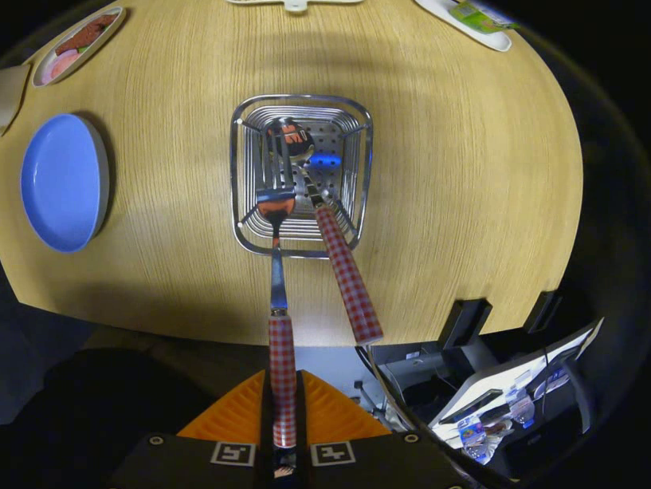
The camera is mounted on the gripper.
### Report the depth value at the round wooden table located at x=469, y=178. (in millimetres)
About 227 millimetres

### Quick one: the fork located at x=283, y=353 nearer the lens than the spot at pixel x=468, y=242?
Yes

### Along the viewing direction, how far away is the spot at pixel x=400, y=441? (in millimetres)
About 59 millimetres

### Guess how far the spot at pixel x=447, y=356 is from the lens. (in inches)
About 28.8 inches

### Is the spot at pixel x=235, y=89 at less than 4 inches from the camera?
No

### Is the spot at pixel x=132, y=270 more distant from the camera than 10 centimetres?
Yes

